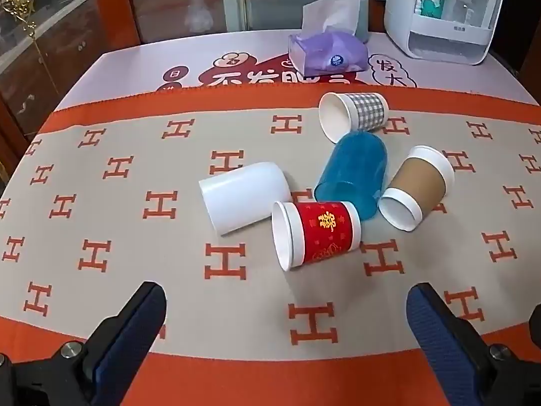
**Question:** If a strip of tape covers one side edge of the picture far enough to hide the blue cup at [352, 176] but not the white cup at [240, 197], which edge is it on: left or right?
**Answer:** Right.

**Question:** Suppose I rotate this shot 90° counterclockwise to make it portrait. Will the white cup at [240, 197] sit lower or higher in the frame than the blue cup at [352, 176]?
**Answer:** Lower.

